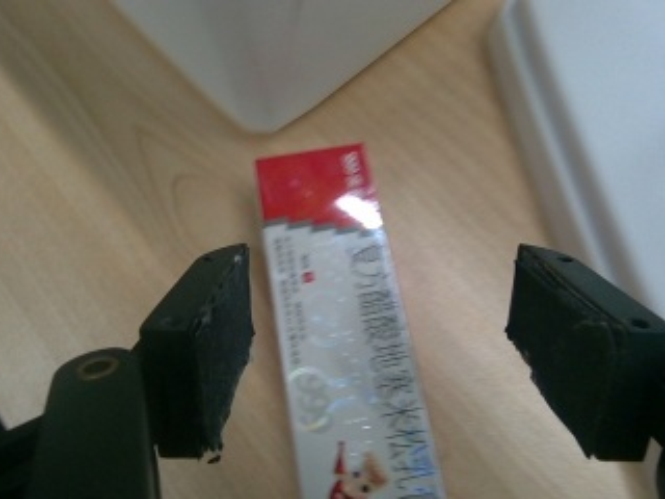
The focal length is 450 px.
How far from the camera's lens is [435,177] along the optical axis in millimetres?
183

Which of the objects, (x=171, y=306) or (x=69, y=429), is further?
(x=171, y=306)

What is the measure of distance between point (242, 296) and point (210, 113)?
0.125 metres

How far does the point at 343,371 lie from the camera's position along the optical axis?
13.7 cm

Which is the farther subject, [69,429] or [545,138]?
[545,138]

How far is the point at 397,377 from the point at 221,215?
0.094m

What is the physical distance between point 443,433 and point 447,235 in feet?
0.237

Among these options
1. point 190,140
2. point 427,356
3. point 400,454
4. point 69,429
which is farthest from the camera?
point 190,140

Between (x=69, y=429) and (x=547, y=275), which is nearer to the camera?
(x=69, y=429)

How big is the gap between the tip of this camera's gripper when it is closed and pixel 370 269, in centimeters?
3.5

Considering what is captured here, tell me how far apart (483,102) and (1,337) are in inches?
8.36

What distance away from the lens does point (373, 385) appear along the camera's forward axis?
0.136 meters

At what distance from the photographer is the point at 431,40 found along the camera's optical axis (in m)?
0.203

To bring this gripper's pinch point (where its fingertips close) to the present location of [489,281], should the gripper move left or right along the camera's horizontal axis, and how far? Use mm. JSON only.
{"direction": "right", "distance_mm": 48}

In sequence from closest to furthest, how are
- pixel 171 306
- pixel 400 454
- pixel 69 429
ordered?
pixel 69 429 → pixel 171 306 → pixel 400 454

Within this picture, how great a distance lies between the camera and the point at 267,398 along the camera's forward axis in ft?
0.524

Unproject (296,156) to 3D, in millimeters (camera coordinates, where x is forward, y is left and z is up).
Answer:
(160, 13, 33)

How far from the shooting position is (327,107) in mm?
193

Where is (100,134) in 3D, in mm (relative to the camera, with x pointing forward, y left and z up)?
(193, 98, 49)

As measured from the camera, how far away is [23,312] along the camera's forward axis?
171mm

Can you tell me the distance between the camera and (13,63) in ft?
0.672

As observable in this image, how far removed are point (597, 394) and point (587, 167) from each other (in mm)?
110

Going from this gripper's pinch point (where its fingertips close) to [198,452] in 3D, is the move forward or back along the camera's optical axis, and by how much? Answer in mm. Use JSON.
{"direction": "back", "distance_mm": 39}

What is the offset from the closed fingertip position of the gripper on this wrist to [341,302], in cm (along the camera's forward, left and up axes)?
(3.1, 0.8, -0.8)

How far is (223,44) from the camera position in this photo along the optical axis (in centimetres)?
13.1

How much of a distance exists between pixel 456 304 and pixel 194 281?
0.111 meters

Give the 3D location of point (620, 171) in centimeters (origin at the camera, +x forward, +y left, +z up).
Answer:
(15.2, -9.9, 2.7)
